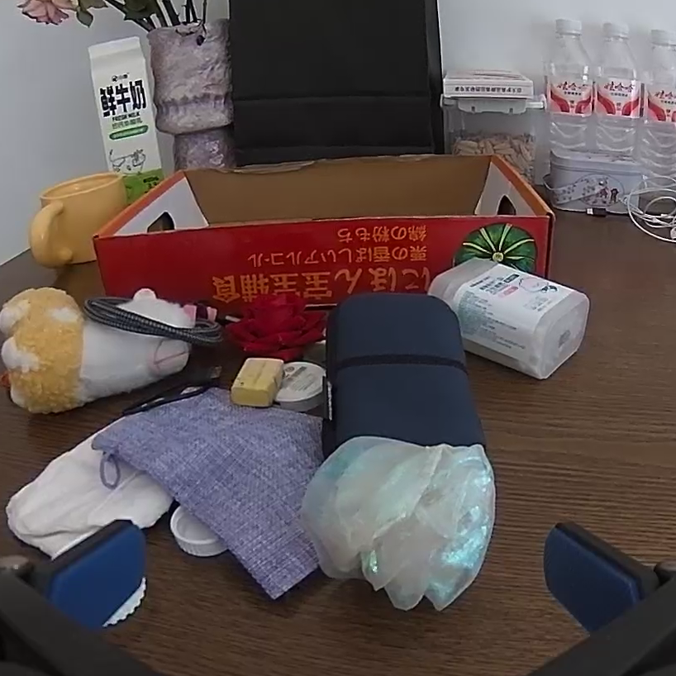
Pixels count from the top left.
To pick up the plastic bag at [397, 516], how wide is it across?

It measures about 0.067 m.

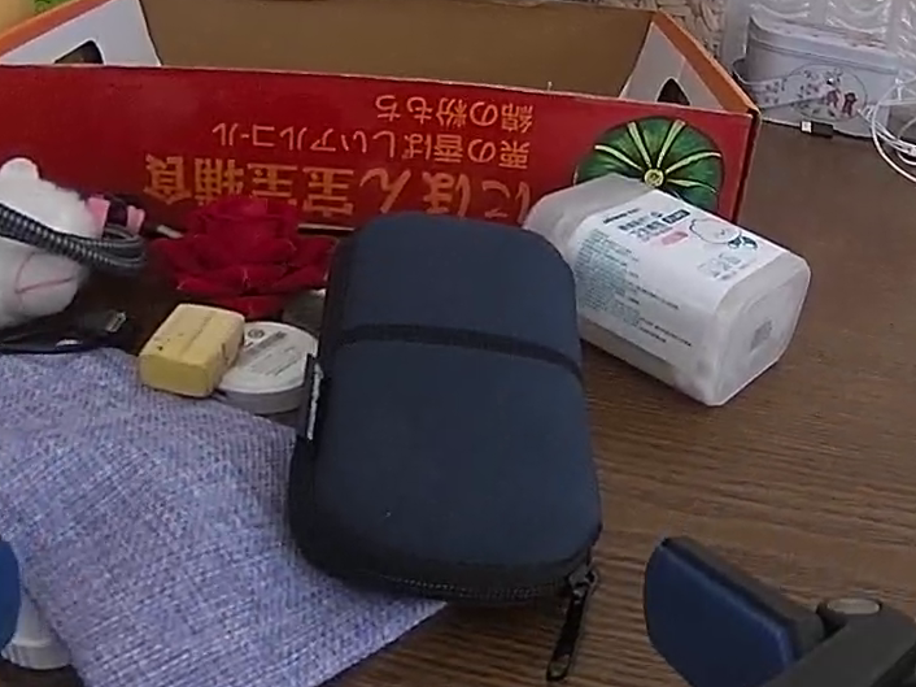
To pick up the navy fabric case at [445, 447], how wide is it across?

It measures about 0.070 m.

